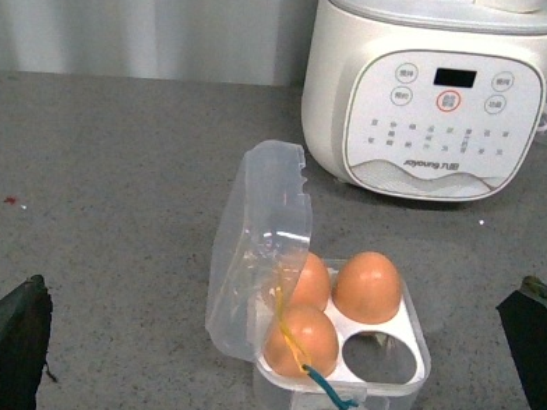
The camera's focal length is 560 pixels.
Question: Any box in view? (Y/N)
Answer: Y

